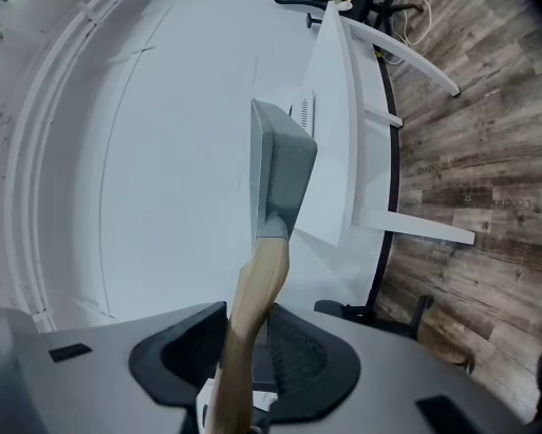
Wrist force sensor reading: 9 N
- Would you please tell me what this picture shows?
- The picture, which appears turned on its side, shows a gripper with black fingertips holding a wooden-handled tool with a grey, block-like head, with a white desk, a pale wall and a wood-look floor behind it.
- Of the light wooden handle located at [250, 296] and pixel [375, 249], which one is farther from the camera?
- Pixel [375, 249].
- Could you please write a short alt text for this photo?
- A gripper holds a tool with a wooden handle and a grey head in a room with a white desk.
- Judging from the image, how far is pixel [231, 201] from pixel [303, 267], in centimetres? A rough figure will do. Spell it out.
- Sixty-two centimetres.
- Estimate the real-world distance between pixel [115, 274] and the light wooden handle located at [250, 296]. Measure in centimetres. A rough figure will do. Spell it out.
- One hundred forty-nine centimetres.
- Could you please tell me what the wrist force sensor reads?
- 9 N
